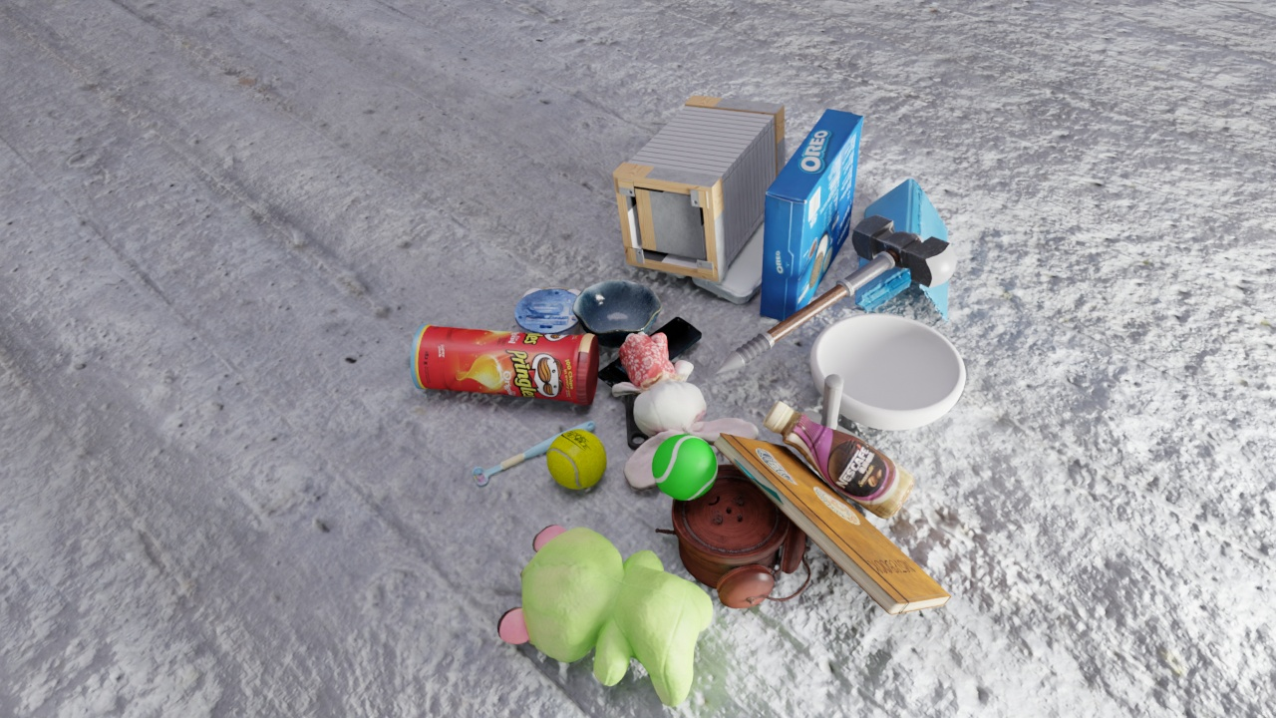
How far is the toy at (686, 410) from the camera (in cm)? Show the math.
Opposite edges: (626, 338), (757, 436)
Physical span parallel to the image plane ≈ 18.8 cm
Apparent span = √((757 − 626)² + (436 − 338)²) = 164 px
Focal length ≈ 910 px
Distance = focal length × physical span / apparent span = 910 × 18.8 / 164 = 104.3 cm
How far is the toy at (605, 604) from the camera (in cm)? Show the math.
Opposite edges: (521, 573), (696, 646)
Physical span parallel to the image plane ≈ 17.8 cm
Apparent span = √((696 − 521)² + (646 − 573)²) = 190 px
Distance = focal length × physical span / apparent span = 910 × 17.8 / 190 = 85.3 cm
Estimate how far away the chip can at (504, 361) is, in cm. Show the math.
Opposite edges: (410, 361), (598, 370)
Physical span parallel to the image plane ≈ 22.8 cm
Apparent span = √((598 − 410)² + (370 − 361)²) = 188 px
Distance = focal length × physical span / apparent span = 910 × 22.8 / 188 = 110.4 cm
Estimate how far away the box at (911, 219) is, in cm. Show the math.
Opposite edges: (908, 178), (944, 319)
Physical span parallel to the image plane ≈ 20.4 cm
Apparent span = √((944 − 908)² + (319 − 178)²) = 146 px
Distance = focal length × physical span / apparent span = 910 × 20.4 / 146 = 127.2 cm
